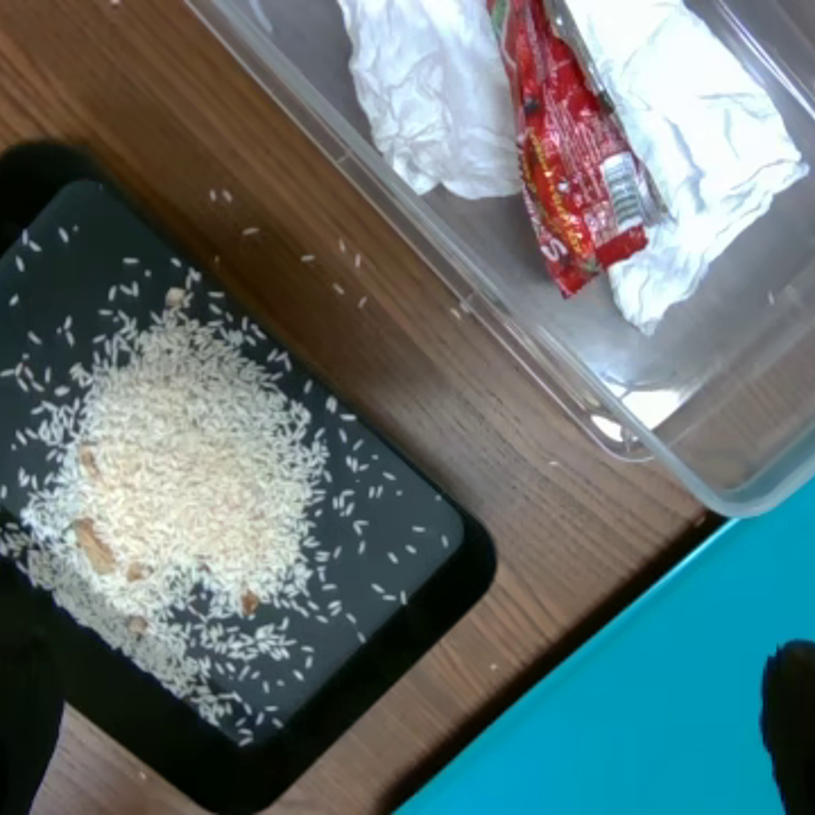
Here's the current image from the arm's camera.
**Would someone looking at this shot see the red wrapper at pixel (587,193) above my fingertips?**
yes

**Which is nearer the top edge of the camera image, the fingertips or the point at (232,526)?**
the point at (232,526)

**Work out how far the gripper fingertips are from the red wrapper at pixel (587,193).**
10.5 in

